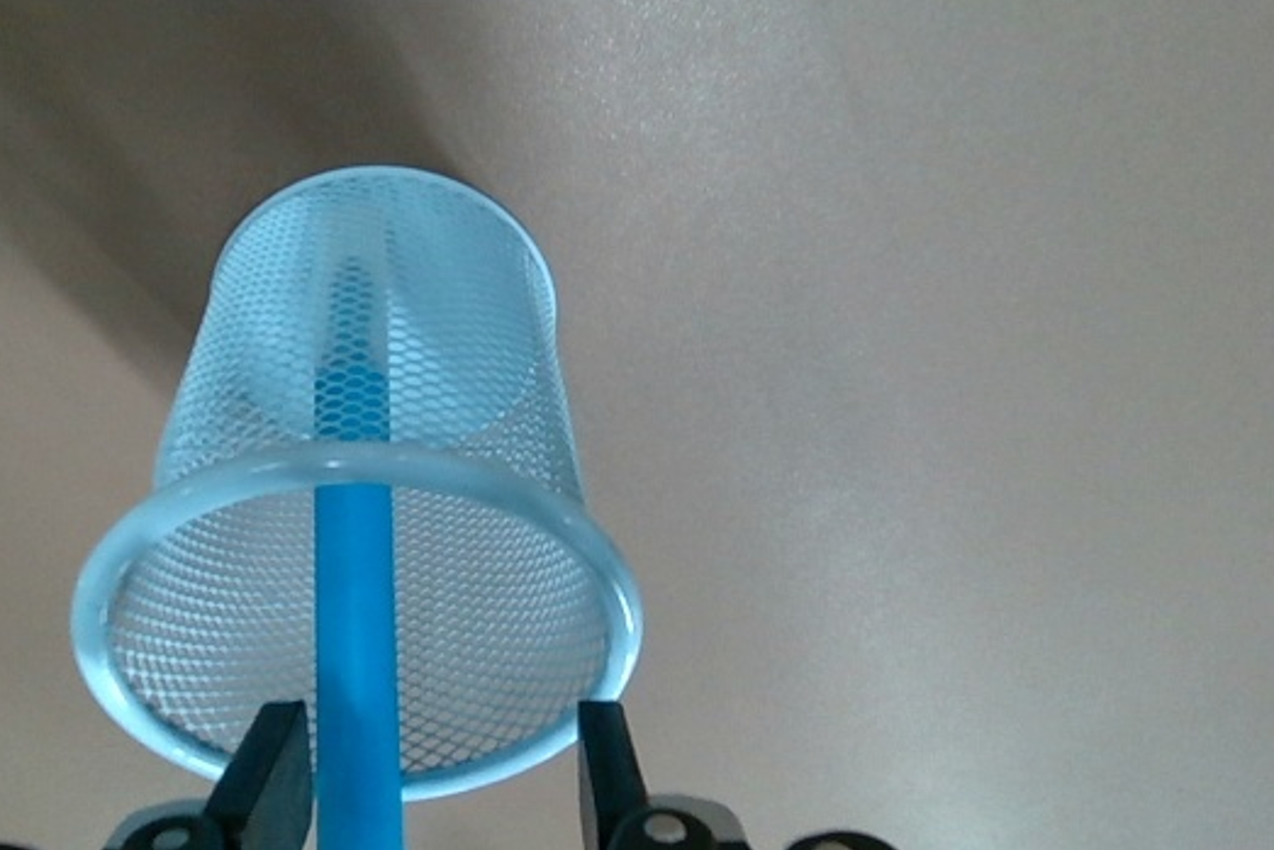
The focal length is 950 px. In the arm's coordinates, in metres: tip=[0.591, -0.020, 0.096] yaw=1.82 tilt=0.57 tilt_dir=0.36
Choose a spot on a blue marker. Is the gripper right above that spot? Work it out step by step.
Blue marker: pixel (354, 622)
Spot straight below the gripper: (431, 506)
Gap right in the picture ≈ -0.013 m
Gap up in the picture ≈ 0.018 m (measured in the arm's xy plane; from this camera angle, the point appears below the landing spot)
Picture right, in the arm's axes = (cos(yaw), sin(yaw)) = (cos(1.82), sin(1.82)) = (-0.247, 0.969)
Picture up, in the arm's axes = (-sin(yaw), cos(yaw)) = (-0.969, -0.247)
Move = gap right * picture right + gap up * picture up = -0.013 * (-0.247, 0.969) + 0.018 * (-0.969, -0.247) = (-0.014, -0.017) m
Target = tip + move = (0.591, -0.020) + (-0.014, -0.017) = (0.577, -0.037) m
Length of the move = sqrt((-0.014)^2 + (-0.017)^2) = 0.022 m
Lined up (within 0.02 m)? 0.022 >= 0.02, so no
